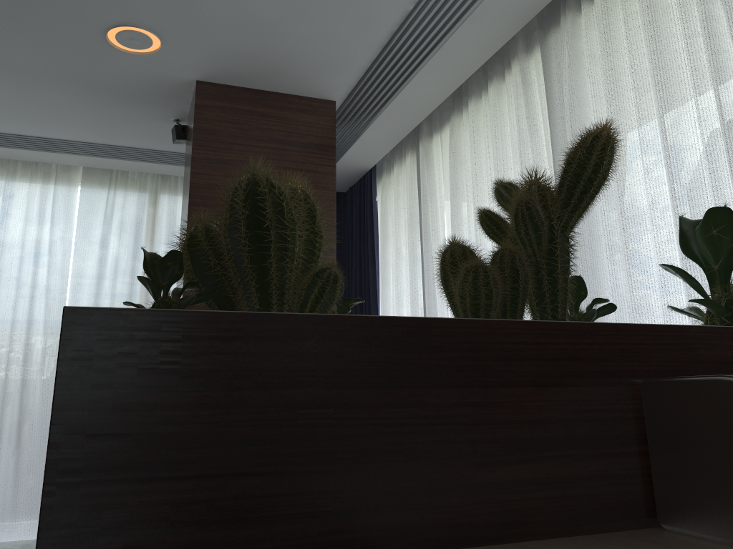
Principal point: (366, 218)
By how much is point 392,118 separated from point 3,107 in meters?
2.30

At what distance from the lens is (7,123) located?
392 cm

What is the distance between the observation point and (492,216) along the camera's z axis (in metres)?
0.81

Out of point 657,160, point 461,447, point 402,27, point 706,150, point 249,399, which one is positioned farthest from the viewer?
point 402,27

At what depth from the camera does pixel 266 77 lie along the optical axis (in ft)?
11.2

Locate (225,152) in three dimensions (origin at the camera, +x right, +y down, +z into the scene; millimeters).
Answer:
(-751, -350, 3375)

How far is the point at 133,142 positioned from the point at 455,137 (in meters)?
2.16

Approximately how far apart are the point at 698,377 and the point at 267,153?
9.93 ft

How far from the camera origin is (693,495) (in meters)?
0.59

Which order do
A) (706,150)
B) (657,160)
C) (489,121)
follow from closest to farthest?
1. (706,150)
2. (657,160)
3. (489,121)

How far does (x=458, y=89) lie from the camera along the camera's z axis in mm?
3803

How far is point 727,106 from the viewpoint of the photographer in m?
1.95

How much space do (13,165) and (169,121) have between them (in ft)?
4.81

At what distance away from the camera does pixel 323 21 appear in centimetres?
290

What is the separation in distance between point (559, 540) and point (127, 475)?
389mm

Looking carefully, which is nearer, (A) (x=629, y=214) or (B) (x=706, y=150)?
(B) (x=706, y=150)

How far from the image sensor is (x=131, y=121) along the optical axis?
393 cm

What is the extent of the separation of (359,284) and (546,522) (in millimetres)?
4242

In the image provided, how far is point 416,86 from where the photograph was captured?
3.54m

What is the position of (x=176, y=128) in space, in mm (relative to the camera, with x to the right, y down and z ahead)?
(-1161, -549, 3862)

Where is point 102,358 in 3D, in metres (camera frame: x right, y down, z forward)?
(-0.21, 0.11, 0.50)

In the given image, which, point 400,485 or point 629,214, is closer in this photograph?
point 400,485

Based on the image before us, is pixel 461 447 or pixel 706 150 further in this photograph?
pixel 706 150
